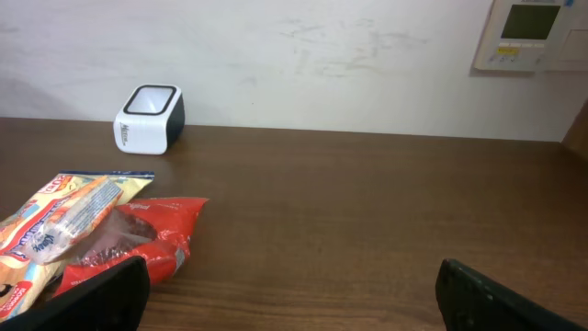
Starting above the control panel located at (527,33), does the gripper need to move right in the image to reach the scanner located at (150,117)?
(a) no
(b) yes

a

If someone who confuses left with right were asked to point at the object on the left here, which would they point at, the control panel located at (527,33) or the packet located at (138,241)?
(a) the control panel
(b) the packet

a

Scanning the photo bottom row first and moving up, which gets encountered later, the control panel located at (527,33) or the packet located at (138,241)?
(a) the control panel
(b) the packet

a

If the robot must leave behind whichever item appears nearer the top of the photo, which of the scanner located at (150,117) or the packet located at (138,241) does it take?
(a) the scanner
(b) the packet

b

